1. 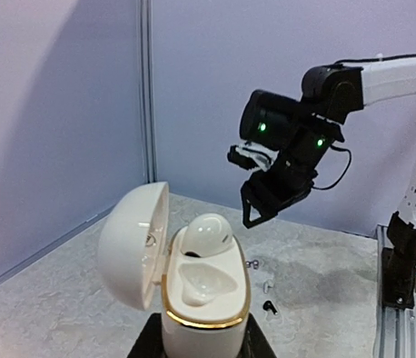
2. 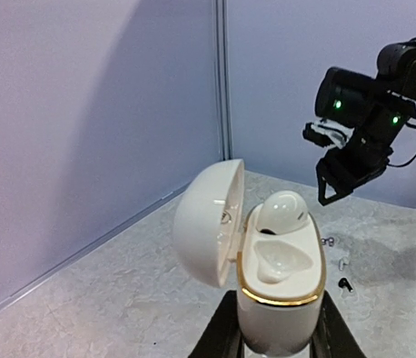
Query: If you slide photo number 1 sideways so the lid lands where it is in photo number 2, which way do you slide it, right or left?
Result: Right
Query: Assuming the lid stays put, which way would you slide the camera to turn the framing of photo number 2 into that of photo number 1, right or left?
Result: Right
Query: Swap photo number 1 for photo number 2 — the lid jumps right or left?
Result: Right
